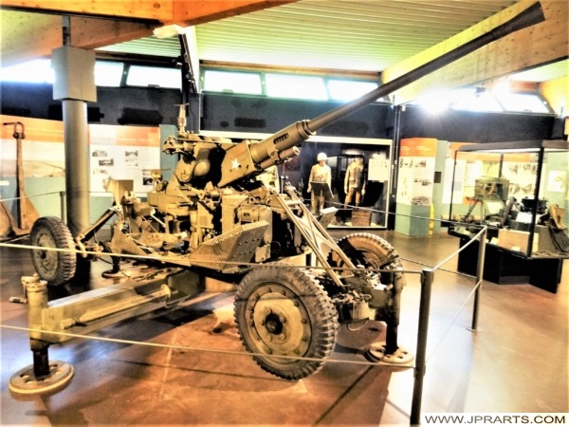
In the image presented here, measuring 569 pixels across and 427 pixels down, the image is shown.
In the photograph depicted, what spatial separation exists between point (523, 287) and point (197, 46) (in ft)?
28.1

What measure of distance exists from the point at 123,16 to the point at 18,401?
4299 millimetres

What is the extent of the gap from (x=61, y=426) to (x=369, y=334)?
9.69ft

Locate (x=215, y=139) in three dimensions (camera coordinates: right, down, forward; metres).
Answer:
(-0.83, -0.89, 4.96)

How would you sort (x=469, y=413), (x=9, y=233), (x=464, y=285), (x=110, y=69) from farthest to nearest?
(x=110, y=69) > (x=9, y=233) > (x=464, y=285) > (x=469, y=413)

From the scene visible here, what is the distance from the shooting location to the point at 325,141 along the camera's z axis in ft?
36.5

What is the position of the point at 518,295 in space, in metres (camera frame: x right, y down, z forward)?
(3.35, 1.18, 5.93)

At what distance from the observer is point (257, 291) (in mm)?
3529

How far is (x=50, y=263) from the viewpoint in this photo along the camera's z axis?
5461mm

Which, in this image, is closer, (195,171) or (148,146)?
(195,171)

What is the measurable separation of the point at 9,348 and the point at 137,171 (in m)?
6.27

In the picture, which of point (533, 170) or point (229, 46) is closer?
point (533, 170)

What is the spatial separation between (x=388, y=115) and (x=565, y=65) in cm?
503

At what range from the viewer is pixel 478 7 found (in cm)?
717

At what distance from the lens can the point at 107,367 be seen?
11.6 ft

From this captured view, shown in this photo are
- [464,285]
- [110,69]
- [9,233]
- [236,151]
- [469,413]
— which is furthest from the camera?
[110,69]

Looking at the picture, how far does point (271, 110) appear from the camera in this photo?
11.0 metres

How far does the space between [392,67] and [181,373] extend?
10.3 metres

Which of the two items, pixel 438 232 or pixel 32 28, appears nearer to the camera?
pixel 32 28

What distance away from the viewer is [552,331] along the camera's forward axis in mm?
4645

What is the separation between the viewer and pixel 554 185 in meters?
9.05

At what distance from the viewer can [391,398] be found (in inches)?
126

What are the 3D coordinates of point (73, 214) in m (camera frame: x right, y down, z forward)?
(-3.48, 0.02, 6.82)
